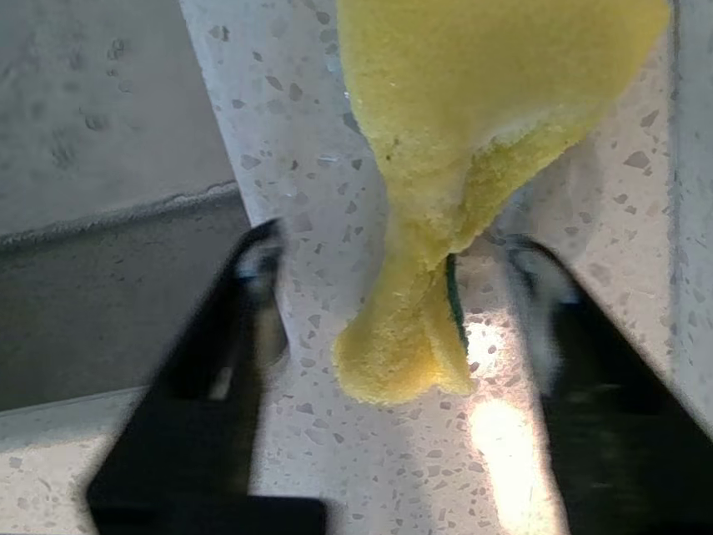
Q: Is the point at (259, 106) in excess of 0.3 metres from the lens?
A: nope
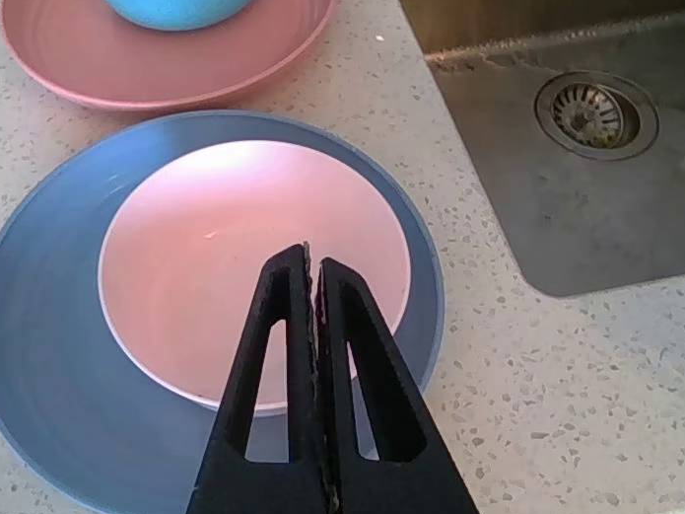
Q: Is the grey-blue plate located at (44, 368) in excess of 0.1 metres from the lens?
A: yep
